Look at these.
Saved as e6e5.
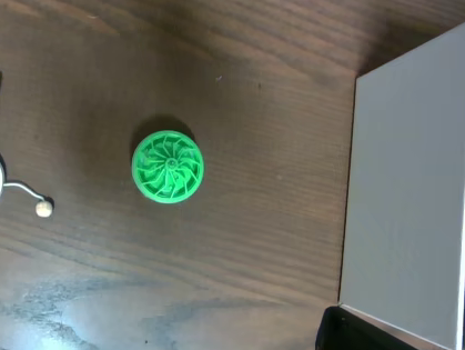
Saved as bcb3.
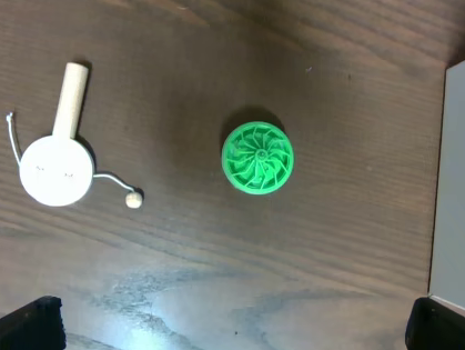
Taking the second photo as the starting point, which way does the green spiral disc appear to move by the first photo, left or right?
left
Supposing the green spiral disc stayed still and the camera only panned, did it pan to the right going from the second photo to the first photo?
yes
